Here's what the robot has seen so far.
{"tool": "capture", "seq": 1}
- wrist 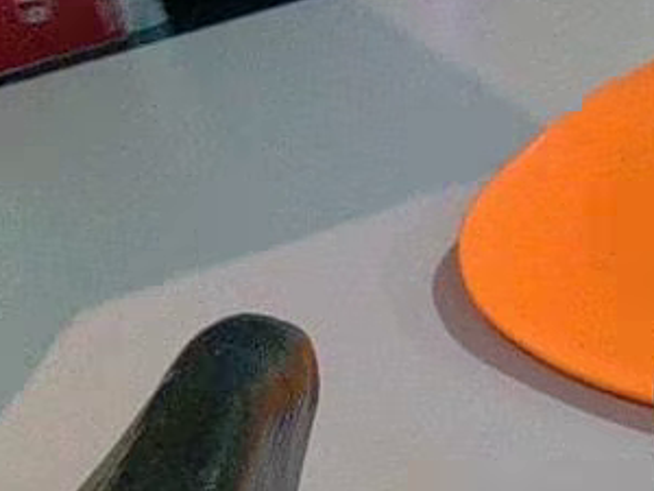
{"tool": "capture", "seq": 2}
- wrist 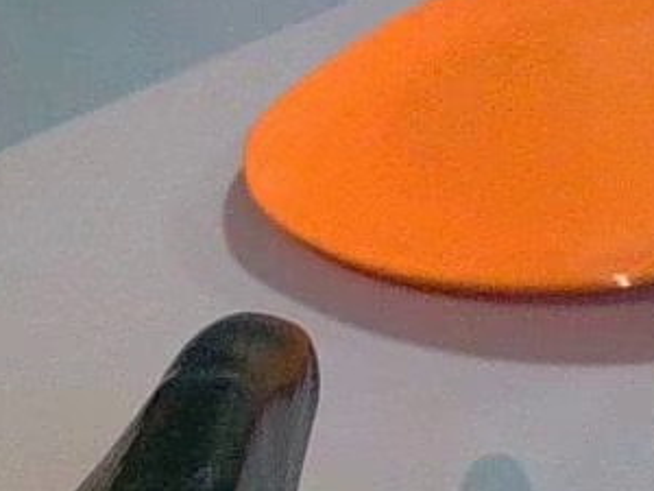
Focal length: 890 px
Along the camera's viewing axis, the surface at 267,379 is 8 cm out.
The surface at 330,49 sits 42 cm from the camera.
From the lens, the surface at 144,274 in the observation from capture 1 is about 43 cm away.
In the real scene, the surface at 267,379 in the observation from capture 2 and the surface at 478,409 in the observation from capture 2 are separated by 15 cm, point to point.
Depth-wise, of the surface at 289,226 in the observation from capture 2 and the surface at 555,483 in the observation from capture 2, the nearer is the surface at 555,483 in the observation from capture 2.
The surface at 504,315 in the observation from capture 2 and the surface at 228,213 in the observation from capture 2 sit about 12 cm from each other.
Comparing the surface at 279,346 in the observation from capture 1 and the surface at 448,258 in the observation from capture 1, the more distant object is the surface at 448,258 in the observation from capture 1.
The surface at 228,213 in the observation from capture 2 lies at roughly 33 cm from the camera.
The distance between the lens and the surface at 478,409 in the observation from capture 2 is 23 cm.
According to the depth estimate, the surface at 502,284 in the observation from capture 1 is 33 cm from the camera.
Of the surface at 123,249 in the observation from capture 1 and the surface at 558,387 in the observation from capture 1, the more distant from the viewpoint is the surface at 123,249 in the observation from capture 1.
